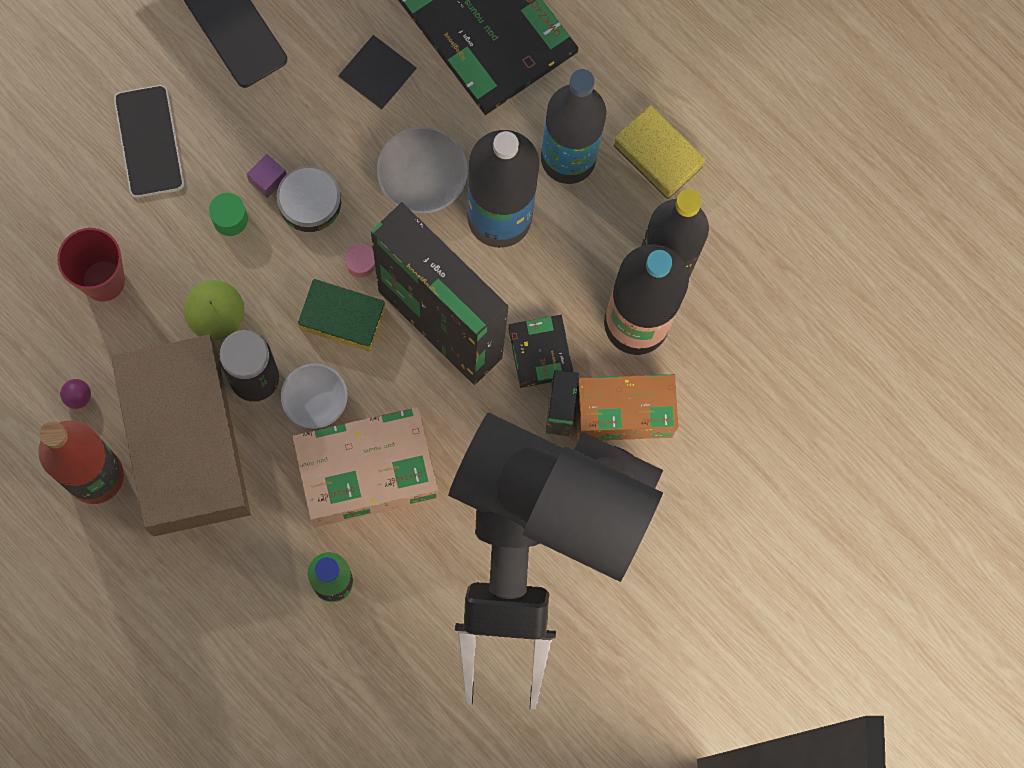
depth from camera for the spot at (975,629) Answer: 2.73 metres
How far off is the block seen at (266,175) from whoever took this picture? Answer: 2.79 metres
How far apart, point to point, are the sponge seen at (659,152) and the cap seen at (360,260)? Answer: 0.43 metres
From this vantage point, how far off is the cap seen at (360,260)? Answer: 2.78 metres
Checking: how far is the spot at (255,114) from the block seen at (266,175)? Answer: 0.11 metres
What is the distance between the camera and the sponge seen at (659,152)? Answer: 2.82 metres
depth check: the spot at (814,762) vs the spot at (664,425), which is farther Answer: The spot at (664,425)
